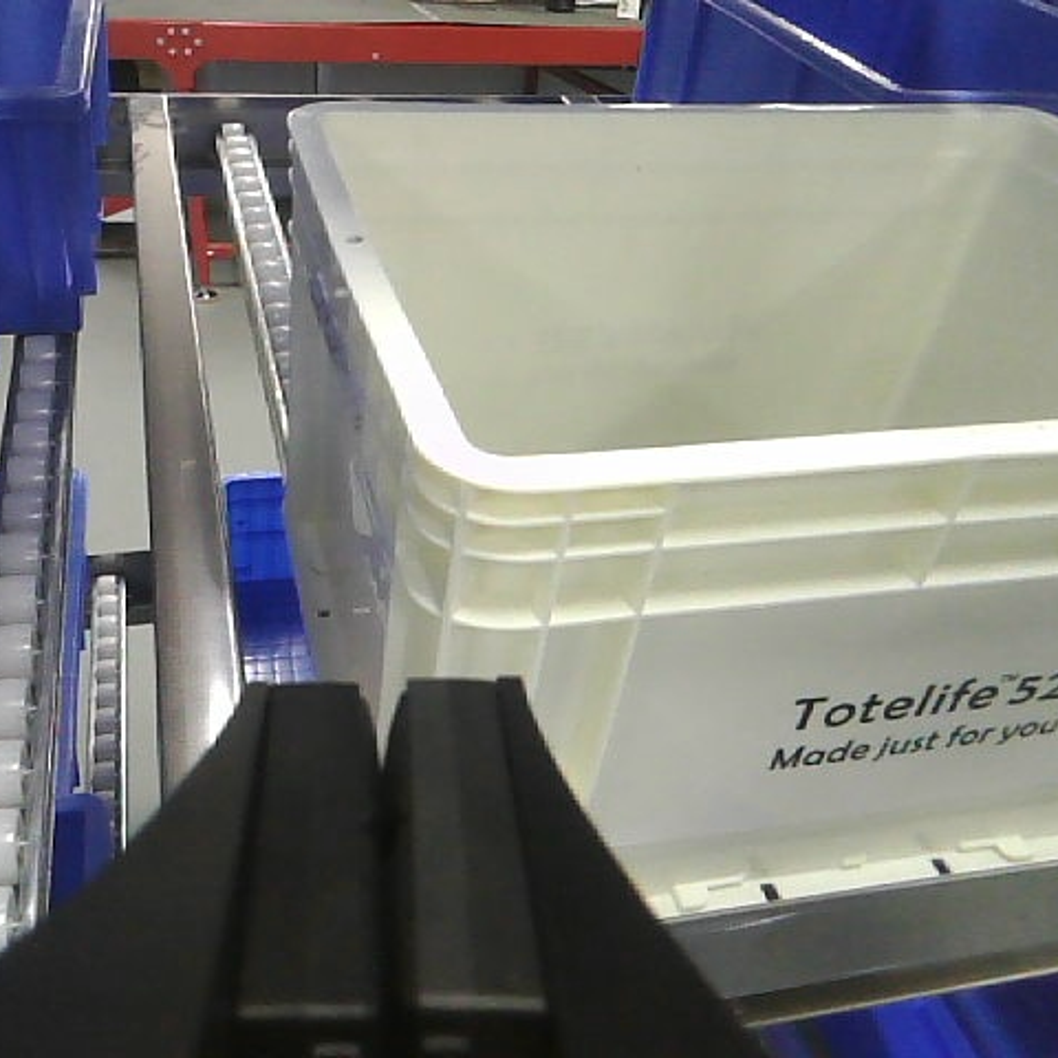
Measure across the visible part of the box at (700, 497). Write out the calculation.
Physical span ~ 34.3 cm
Edges: (700, 111), (700, 882)
Apparent span = 882 - 111 = 771 px
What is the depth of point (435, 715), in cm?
10.8
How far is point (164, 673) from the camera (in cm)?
46.8
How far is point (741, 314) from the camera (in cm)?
57.9
